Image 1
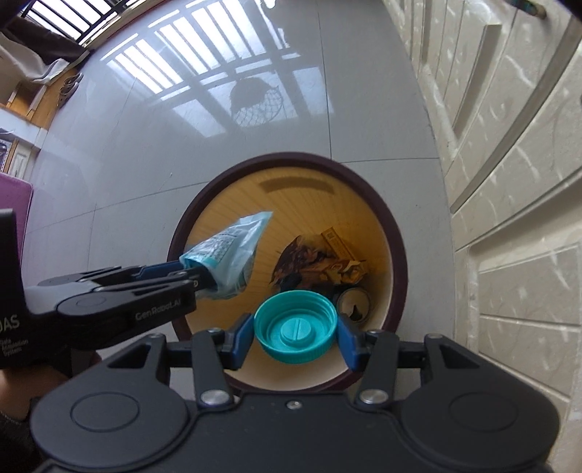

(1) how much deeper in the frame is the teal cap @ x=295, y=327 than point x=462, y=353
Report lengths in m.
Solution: 0.060 m
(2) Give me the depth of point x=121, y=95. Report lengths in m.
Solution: 0.840 m
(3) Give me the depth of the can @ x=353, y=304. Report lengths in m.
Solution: 0.373 m
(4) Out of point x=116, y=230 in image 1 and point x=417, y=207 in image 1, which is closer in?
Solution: Point x=417, y=207 in image 1
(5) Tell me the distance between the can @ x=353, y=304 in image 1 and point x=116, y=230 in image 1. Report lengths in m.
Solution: 0.703 m
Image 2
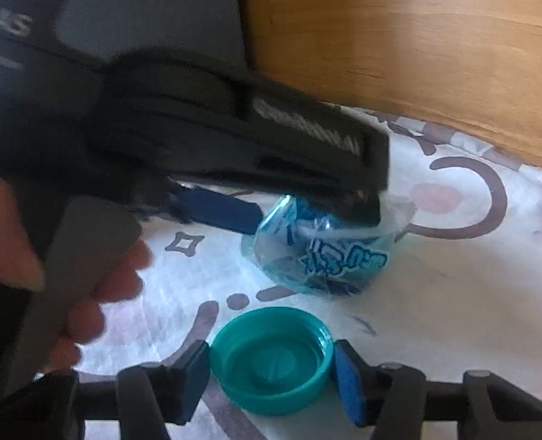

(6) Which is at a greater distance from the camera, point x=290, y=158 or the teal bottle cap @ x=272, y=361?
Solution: The teal bottle cap @ x=272, y=361
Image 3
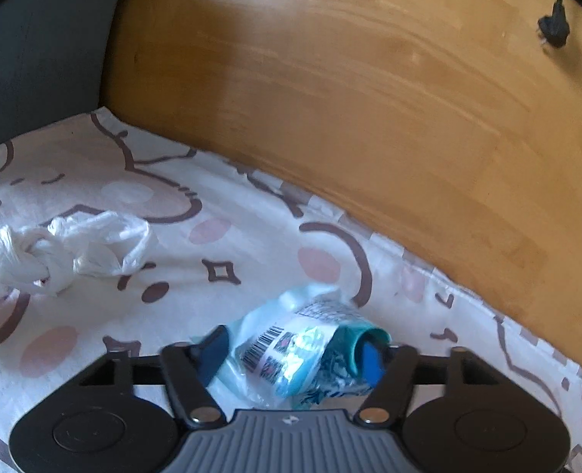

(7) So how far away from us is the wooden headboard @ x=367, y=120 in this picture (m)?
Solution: 0.272 m
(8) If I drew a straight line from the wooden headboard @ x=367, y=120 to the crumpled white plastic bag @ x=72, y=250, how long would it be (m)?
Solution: 0.285 m
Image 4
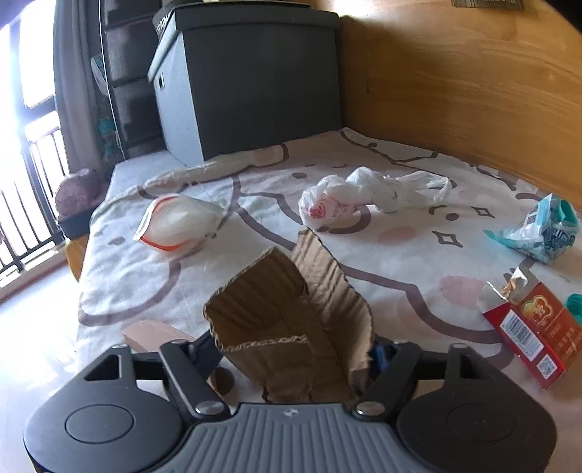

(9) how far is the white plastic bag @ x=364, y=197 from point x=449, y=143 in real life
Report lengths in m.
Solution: 0.306 m
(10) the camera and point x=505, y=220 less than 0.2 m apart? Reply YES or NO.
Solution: NO
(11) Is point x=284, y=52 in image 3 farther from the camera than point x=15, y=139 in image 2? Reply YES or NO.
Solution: YES
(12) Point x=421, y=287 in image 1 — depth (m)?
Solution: 0.441 m
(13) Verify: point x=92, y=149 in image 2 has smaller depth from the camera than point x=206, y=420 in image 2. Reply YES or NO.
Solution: YES
